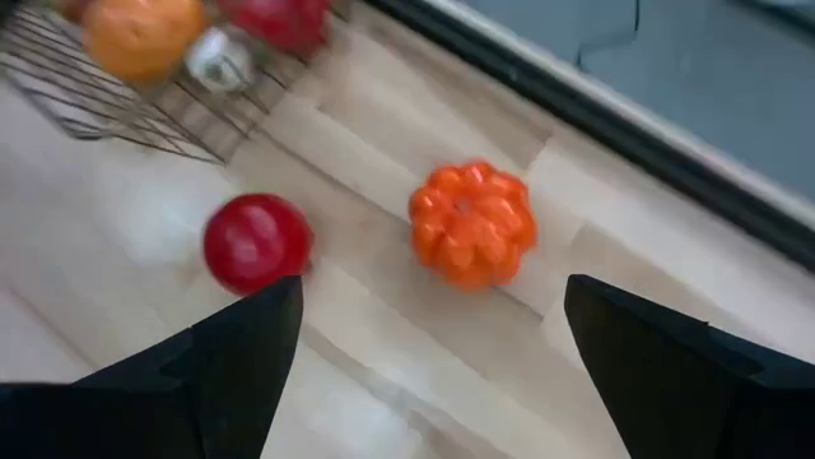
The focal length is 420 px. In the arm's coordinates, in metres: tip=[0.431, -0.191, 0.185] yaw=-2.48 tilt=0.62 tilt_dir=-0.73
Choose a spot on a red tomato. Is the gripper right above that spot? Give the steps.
Red tomato: at (259, 237)
Spot straight below the gripper: (453, 319)
Gap right in the image ≈ -0.115 m
Gap up in the image ≈ 0.045 m
Image right, in the arm's axes = (cos(yaw), sin(yaw)) = (cos(-2.48), sin(-2.48)) = (-0.789, -0.614)
Image up, in the arm's axes = (-sin(yaw), cos(yaw)) = (0.614, -0.789)
Move = gap right × image right + gap up × image up = -0.115 × (-0.789, -0.614) + 0.045 × (0.614, -0.789) = (0.118, 0.035) m
New position = tip + move = (0.431, -0.191) + (0.118, 0.035) = (0.549, -0.156) m
Length of the move = √(0.118² + 0.035²) = 0.123 m
Lined up (within 0.02 m)? 0.123 ≥ 0.02, so no
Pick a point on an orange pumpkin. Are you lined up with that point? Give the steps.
Orange pumpkin: at (471, 216)
Spot straight below the gripper: (453, 319)
Gap right in the image ≈ 0.012 m
Gap up in the image ≈ 0.058 m
Image right, in the arm's axes = (cos(yaw), sin(yaw)) = (cos(-2.48), sin(-2.48)) = (-0.789, -0.614)
Image up, in the arm's axes = (-sin(yaw), cos(yaw)) = (0.614, -0.789)
Move = gap right × image right + gap up × image up = 0.012 × (-0.789, -0.614) + 0.058 × (0.614, -0.789) = (0.026, -0.053) m
New position = tip + move = (0.431, -0.191) + (0.026, -0.053) = (0.457, -0.244) m
Length of the move = √(0.026² + (-0.053)²) = 0.059 m
Lined up (within 0.02 m)? 0.059 ≥ 0.02, so no
